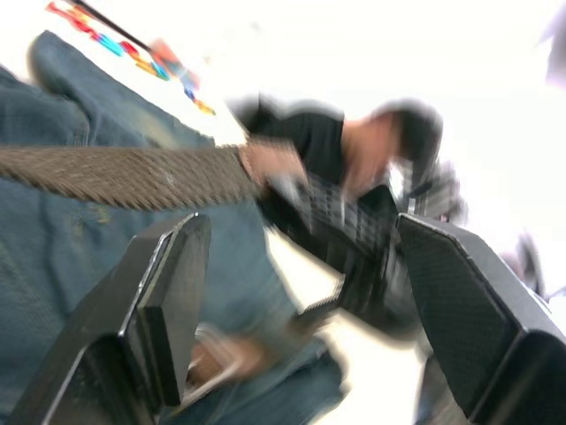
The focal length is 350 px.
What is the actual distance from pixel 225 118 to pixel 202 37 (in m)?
0.21

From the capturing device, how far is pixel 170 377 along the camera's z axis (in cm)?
6.6

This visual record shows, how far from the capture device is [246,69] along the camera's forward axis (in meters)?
0.86

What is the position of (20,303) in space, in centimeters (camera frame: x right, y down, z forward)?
(-13.0, 4.4, 17.3)

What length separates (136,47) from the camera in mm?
630

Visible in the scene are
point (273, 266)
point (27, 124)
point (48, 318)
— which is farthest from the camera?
point (273, 266)

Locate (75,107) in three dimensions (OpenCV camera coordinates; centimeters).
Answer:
(-18.7, -9.7, 31.4)

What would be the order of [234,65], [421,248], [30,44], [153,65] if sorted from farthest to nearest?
[234,65]
[153,65]
[30,44]
[421,248]

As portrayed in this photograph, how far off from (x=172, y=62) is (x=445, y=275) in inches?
31.41

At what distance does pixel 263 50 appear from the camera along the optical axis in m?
0.85

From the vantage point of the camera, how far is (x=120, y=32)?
611 mm

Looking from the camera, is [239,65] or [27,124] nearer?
[27,124]

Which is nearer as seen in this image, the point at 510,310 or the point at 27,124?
the point at 510,310

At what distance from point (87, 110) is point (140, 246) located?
31.5cm

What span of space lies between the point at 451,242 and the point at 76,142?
307 millimetres

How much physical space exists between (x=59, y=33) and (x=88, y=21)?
0.13 meters

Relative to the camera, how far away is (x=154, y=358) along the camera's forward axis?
0.06 meters

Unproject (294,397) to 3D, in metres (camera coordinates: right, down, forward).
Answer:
(0.012, 0.156, 0.296)

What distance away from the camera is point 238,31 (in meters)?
0.85

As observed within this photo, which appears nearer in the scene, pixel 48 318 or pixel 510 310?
pixel 510 310

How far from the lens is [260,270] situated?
1.396 ft

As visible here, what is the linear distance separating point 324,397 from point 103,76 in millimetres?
449

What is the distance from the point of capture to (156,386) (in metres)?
0.07
